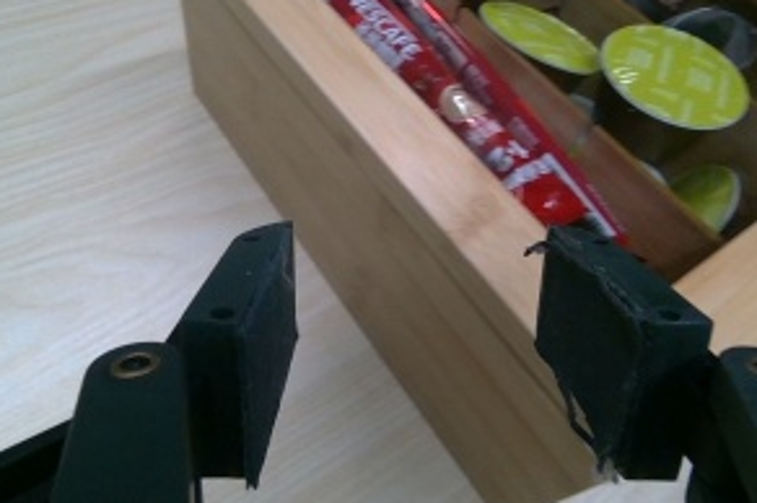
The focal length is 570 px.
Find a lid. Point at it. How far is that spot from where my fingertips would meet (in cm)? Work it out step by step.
Where the fingertips would meet: at (421, 278), depth ≈ 11.4 cm
Lid: at (672, 76), depth ≈ 19.7 cm
Forward = object depth - fingertip depth = 19.7 - 11.4 = 8.3 cm
Right of the fingertips ≈ 9.6 cm
Down from the fingertips ≈ -6.6 cm
Total distance = √(forward² + right² + down²) = √(8.3² + 9.6² + (-6.6)²) = 14.3 cm
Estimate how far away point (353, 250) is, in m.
0.189
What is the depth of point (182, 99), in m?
0.270
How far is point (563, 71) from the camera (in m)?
0.202
